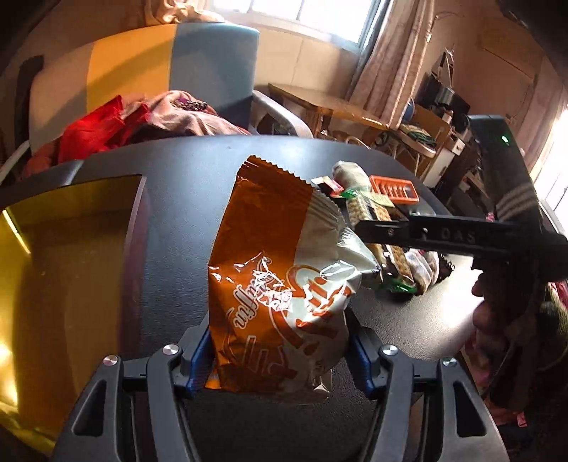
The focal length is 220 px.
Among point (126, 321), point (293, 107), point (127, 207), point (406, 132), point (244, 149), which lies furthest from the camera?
point (406, 132)

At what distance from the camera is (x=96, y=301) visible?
15.1 cm

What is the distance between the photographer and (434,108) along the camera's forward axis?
1360 millimetres

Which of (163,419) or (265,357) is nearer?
(163,419)

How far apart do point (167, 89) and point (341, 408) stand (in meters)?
1.035

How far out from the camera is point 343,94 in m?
1.230

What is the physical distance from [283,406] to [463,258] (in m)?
0.450

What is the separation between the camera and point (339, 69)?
106.5 cm

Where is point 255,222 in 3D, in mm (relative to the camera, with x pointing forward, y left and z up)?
(92, 10, 11)

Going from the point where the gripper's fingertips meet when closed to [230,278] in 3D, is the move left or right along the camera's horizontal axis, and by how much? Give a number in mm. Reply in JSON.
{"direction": "left", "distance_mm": 19}

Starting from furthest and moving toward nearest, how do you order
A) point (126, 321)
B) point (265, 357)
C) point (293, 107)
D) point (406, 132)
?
point (406, 132) > point (293, 107) > point (126, 321) > point (265, 357)

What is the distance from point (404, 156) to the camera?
158.4 centimetres

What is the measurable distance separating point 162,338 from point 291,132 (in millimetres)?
629

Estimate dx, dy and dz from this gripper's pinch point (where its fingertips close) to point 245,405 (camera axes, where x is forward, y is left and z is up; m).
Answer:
(0.007, 0.027, -0.088)

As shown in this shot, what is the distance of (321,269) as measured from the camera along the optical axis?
0.091 metres

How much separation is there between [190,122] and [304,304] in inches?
21.83

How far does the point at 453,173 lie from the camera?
64.47 inches

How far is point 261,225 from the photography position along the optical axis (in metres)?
0.092

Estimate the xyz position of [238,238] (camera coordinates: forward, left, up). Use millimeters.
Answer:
(92, 17, 4)

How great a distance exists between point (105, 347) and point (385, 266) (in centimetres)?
25.4

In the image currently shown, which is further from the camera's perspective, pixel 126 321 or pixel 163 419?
pixel 126 321

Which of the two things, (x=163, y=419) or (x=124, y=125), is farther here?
(x=124, y=125)

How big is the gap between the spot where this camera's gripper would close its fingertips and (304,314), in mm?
55

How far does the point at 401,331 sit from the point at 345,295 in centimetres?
18.5

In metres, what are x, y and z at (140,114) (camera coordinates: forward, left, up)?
(0.418, 0.378, 0.363)

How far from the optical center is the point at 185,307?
0.585 feet

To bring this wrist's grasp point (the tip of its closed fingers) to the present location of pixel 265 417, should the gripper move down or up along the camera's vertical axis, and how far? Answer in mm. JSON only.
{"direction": "down", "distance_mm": 98}
